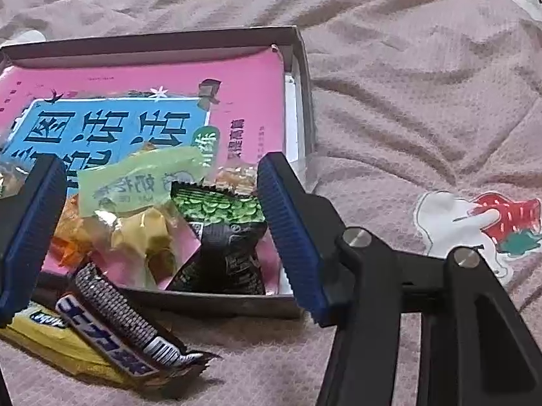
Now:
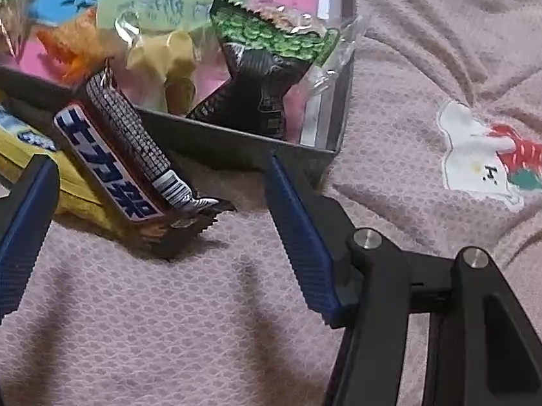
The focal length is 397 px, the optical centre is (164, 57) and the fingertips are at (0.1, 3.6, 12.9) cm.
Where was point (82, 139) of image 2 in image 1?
[81, 320]
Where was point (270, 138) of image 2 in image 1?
[241, 294]
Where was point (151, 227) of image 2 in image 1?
[153, 379]
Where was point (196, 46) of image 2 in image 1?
[170, 217]
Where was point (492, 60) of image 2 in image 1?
[467, 134]
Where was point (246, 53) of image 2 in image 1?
[206, 229]
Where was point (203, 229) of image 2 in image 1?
[200, 372]
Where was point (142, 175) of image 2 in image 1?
[134, 345]
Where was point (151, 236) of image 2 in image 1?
[155, 385]
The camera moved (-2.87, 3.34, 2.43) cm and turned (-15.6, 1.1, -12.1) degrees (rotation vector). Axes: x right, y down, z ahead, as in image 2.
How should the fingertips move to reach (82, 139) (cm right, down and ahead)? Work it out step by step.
Match in image 1: (81, 320)
Lens distortion: too large to triangulate
Estimated depth ~ 14.8 cm
Right of the camera = (x - centre x) * depth / focal length = (82 - 164) * 14.8 / 397 = -3.1 cm
Down from the camera = (y - centre y) * depth / focal length = (139 - 57) * 14.8 / 397 = 3.1 cm
Offset = (right, down, depth) - fingertips = (-3.1, 3.1, 14.8) - (0.1, 3.6, 12.9) = (-3.2, -0.5, 1.9) cm
Between the fingers? no
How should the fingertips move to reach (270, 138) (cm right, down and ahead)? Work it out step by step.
Match in image 1: (241, 294)
Lens distortion: large, but it has little effect on this depth
Without the rotation = (241, 294) rotated by (15.6, -1.1, 12.1) degrees = (190, 174)
Shift in x = 190 - 270 = -80 px
Pixels from centre = 190 - 164 = 26 px
Depth = (focal length * move right - pixels from centre * move ahead) / shift = (397 * (-2.87) - 26 * 2.43) / (-80) = (-1139.39 - 63.18) / (-80) = -1202.57 / (-80) = 15.0 cm
Right of the camera ~ 4.1 cm
Down from the camera ~ 3.2 cm
Offset = (right, down, depth) - fingertips = (4.1, 3.2, 15.0) - (0.1, 3.6, 12.9) = (4.0, -0.4, 2.1) cm
Between the fingers? no
